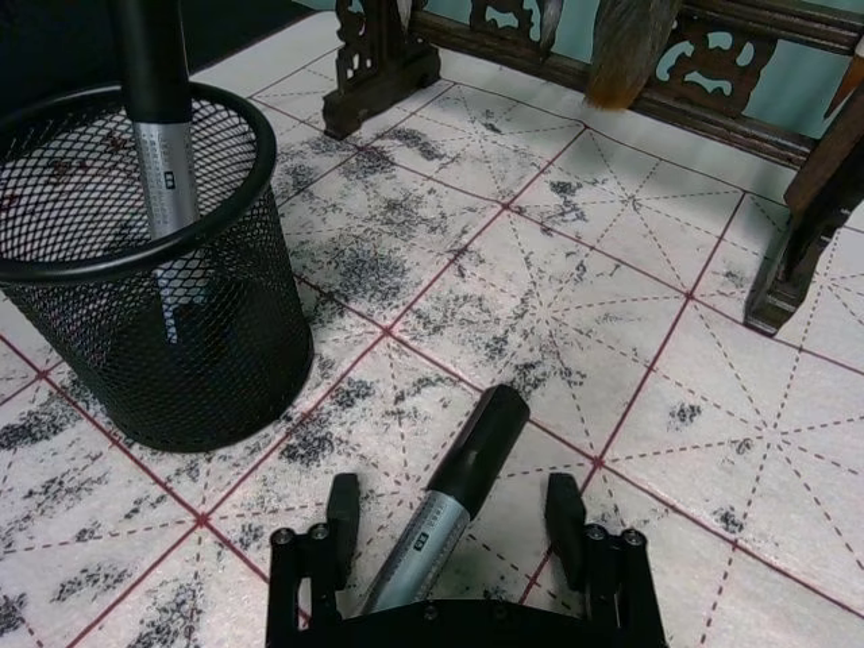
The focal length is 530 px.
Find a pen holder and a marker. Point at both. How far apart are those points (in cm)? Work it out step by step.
Pen holder: pixel (150, 289), depth ~ 13.4 cm
Marker: pixel (452, 493), depth ~ 17.1 cm
Difference in the image plane ~ 10.1 cm
Depth difference = 17.1 - 13.4 = 3.7 cm
Total distance = sqrt(difference in the image plane**2 + depth difference**2) = sqrt(10.1**2 + 3.7**2) = 10.8 cm
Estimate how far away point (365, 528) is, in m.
0.179
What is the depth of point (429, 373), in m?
0.217
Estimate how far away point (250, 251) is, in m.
0.154
